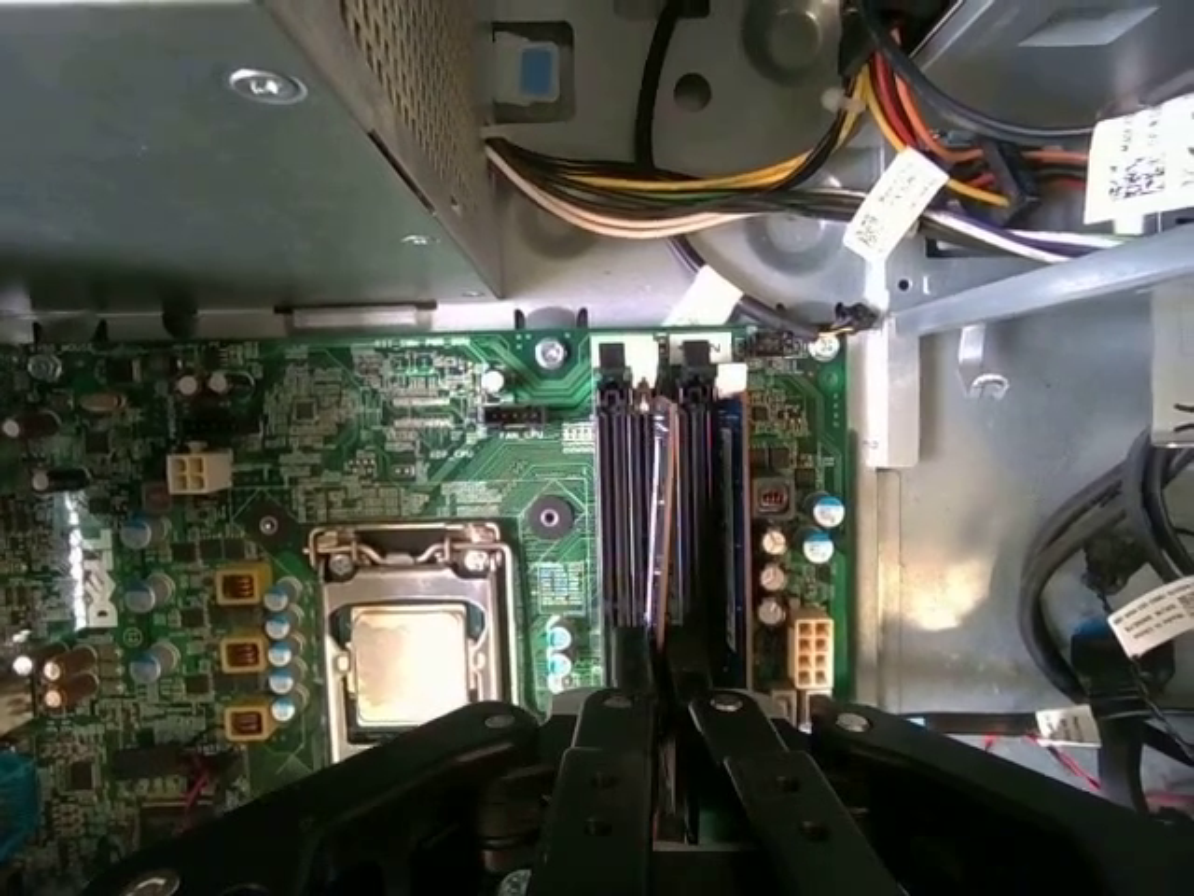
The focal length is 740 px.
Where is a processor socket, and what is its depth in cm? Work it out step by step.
Pixel: (416, 596)
Endpoints: (326, 645), (505, 625)
Apparent span = sqrt((505 - 326)**2 + (645 - 625)**2) = 180 px
Physical span ~ 4.8 cm
Distance = focal length * physical span / apparent span = 740 * 4.8 / 180 = 19.7 cm
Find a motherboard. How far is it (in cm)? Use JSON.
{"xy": [280, 551], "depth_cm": 19.6}
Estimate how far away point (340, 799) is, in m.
0.088
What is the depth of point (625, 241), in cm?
20.2
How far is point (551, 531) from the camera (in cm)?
19.7
